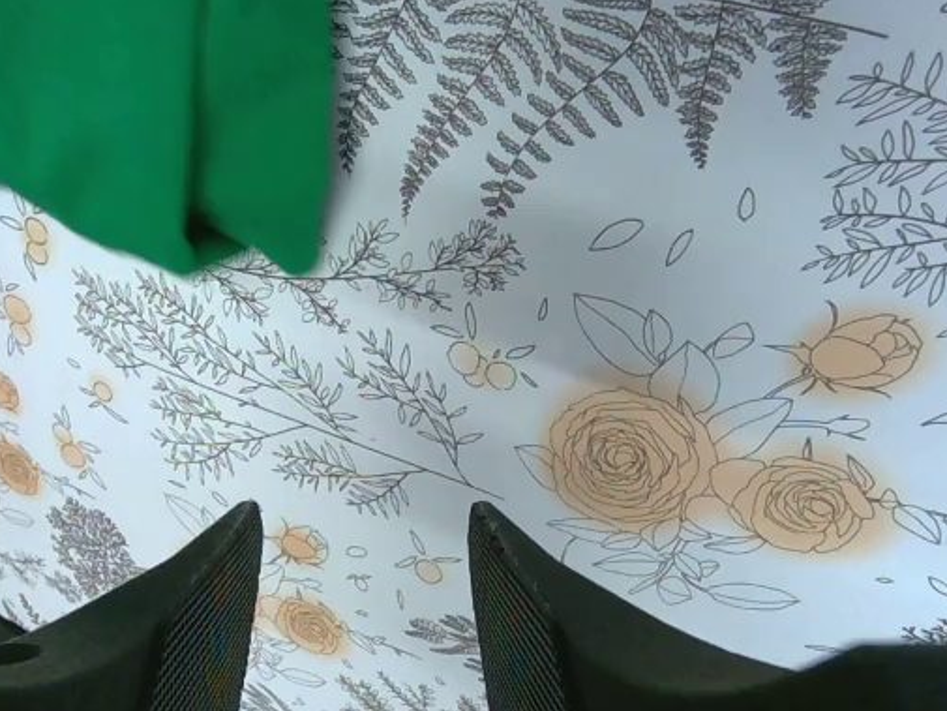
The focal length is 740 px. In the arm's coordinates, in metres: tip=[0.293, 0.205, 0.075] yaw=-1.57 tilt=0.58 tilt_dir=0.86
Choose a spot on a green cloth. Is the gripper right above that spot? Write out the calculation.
Green cloth: at (147, 98)
Where the gripper would land: (468, 392)
Gap right in the picture ~ -0.070 m
Gap up in the picture ~ 0.073 m
Picture right, in the arm's axes = (cos(yaw), sin(yaw)) = (cos(-1.57), sin(-1.57)) = (0.001, -1.000)
Picture up, in the arm's axes = (-sin(yaw), cos(yaw)) = (1.000, 0.001)
Move = gap right * picture right + gap up * picture up = -0.070 * (0.001, -1.000) + 0.073 * (1.000, 0.001) = (0.073, 0.070) m
Target = tip + move = (0.293, 0.205) + (0.073, 0.070) = (0.366, 0.275) m
Length of the move = sqrt(0.073**2 + 0.070**2) = 0.101 m
Lined up (within 0.02 m)? 0.101 >= 0.02, so no
